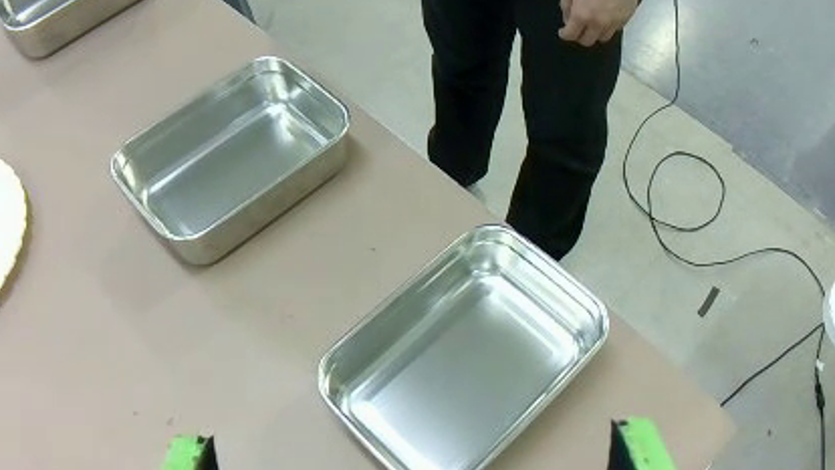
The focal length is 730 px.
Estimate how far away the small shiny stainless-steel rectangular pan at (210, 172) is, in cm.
63.4
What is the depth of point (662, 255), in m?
1.570
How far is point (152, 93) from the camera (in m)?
0.699
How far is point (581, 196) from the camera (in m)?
1.345
